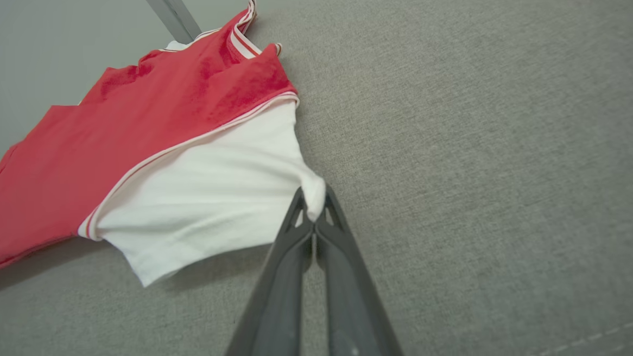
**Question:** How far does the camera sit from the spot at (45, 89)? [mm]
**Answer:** 701 mm

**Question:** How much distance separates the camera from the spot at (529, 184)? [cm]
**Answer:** 12 cm

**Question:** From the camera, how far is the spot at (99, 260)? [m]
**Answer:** 0.18 m

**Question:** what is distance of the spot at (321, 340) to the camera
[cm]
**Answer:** 12 cm

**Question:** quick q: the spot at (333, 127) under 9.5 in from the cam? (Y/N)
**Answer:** Y

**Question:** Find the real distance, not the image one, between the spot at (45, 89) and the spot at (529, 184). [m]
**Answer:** 1.09 m

